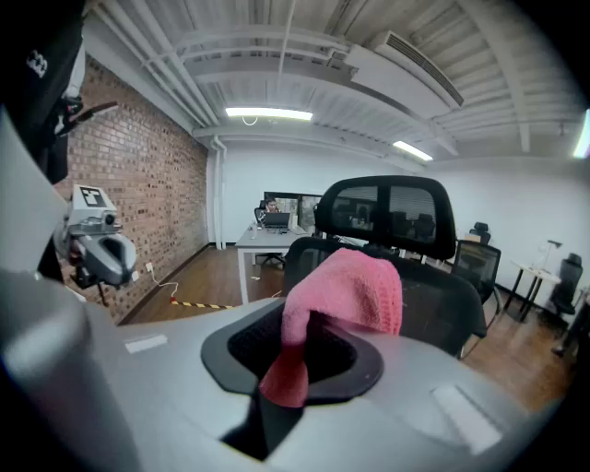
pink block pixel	Not in view
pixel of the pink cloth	(343, 296)
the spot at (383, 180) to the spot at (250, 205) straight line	307.6cm
